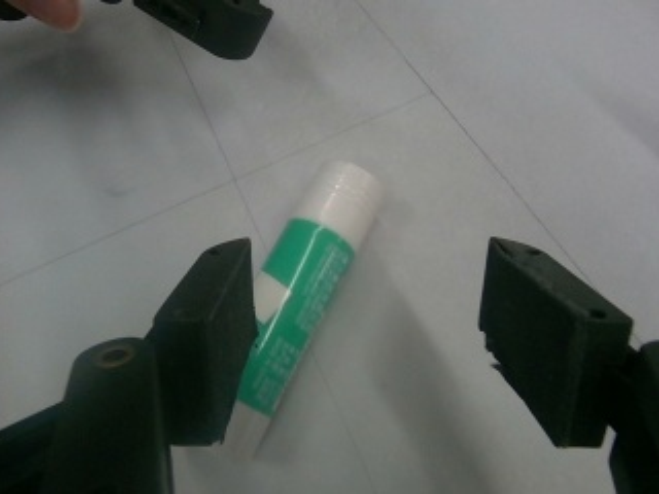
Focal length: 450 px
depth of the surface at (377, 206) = 6.2 inches.
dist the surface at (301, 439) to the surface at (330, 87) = 5.7 inches.
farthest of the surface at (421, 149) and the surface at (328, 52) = The surface at (328, 52).
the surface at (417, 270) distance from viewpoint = 6.1 inches.
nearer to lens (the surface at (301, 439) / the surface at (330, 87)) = The surface at (301, 439).
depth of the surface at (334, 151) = 7.2 inches.
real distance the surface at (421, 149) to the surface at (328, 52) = 2.8 inches.
